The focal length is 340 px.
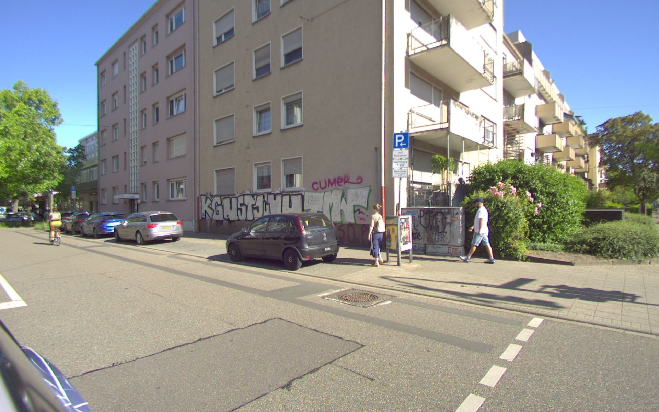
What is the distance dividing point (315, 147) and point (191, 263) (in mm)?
6661

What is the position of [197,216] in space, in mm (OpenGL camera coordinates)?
(-7595, -683, -20449)

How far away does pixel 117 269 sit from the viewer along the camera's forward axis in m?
9.05

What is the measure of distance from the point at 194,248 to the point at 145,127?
17.5 metres

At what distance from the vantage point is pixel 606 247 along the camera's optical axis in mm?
8854

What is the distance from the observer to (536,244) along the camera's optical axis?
32.6 ft

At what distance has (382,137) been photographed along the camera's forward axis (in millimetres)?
11825

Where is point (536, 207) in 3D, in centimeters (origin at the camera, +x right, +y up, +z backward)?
(575, -6, -928)

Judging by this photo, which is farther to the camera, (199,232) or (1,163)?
(1,163)

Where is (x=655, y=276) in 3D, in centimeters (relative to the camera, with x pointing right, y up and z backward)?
(695, -147, -718)

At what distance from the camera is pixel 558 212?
397 inches

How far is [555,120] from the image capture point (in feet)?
105

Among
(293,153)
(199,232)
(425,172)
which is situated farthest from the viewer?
(199,232)

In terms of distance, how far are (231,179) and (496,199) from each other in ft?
43.6

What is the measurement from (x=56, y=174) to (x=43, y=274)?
29.7 m

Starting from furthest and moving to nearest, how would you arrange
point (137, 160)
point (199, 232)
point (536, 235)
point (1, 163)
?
point (1, 163) > point (137, 160) > point (199, 232) > point (536, 235)

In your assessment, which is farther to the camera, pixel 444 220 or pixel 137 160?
pixel 137 160

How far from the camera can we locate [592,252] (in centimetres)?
908

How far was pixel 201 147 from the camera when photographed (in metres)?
20.4

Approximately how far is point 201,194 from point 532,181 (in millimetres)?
16886

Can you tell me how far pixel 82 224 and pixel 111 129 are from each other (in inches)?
530

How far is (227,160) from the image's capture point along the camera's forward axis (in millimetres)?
18507

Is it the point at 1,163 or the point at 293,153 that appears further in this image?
the point at 1,163
